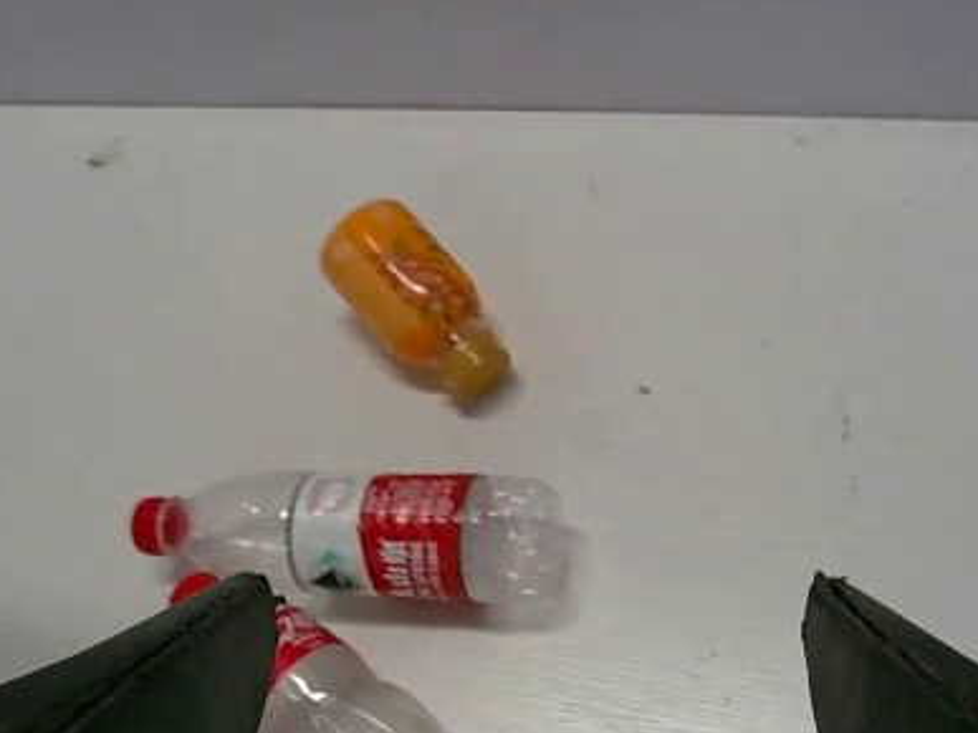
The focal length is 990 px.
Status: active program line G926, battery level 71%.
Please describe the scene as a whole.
An orange bottle and two clear bottles with red caps and red labelling lie on a white surface that bears a few small marks. One of the clear bottles is partly hidden behind the left gripper finger. A plain grey area extends across the top of the view.
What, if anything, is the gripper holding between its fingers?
Nothing; the gripper is open.
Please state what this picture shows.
The picture shows several plastic bottles lying on a white surface, with the dark fingers of a gripper visible at the lower edges.
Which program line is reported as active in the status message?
G926
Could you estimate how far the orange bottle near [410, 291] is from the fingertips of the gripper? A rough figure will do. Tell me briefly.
17 inches.
